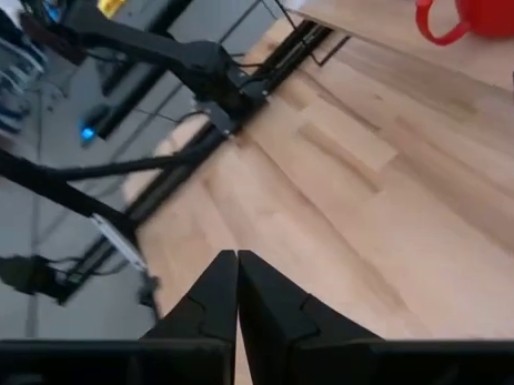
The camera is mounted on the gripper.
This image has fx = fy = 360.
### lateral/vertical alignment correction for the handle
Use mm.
222 to the right and 88 up

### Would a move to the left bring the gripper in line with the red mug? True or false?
false

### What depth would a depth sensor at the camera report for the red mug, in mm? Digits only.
305

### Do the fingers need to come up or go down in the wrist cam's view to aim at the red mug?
up

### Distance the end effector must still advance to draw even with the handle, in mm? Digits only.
268

